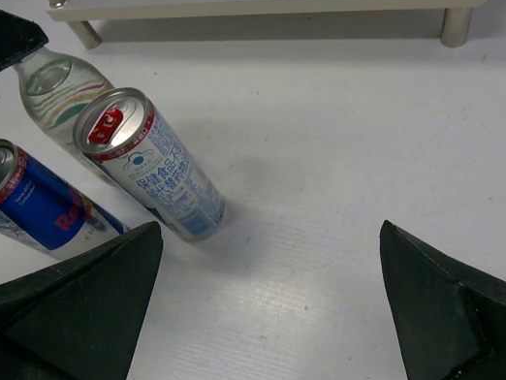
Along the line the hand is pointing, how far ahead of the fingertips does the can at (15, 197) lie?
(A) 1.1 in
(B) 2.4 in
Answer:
B
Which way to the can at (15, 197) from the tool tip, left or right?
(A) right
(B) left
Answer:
B
